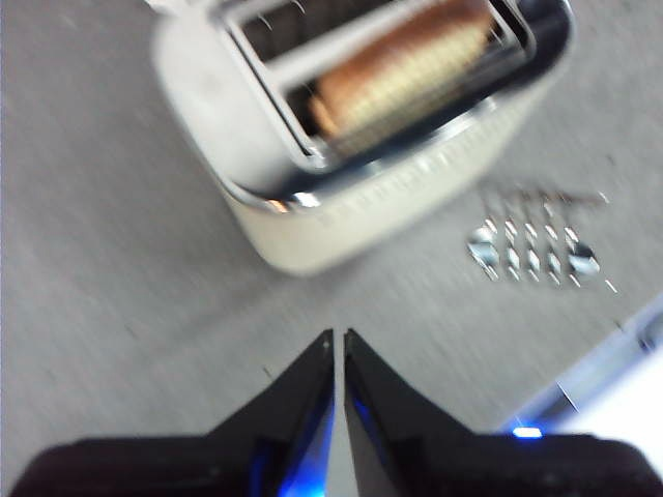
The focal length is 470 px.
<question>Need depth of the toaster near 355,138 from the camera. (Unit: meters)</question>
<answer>~0.264 meters</answer>
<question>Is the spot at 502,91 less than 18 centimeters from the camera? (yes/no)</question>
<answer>no</answer>
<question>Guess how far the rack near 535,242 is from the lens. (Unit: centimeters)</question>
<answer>~44.6 centimeters</answer>
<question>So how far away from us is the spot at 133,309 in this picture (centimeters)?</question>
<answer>~42.3 centimeters</answer>
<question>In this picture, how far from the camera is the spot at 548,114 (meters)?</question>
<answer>~0.483 meters</answer>
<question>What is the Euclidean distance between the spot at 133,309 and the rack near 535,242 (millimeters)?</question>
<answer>~375 millimeters</answer>
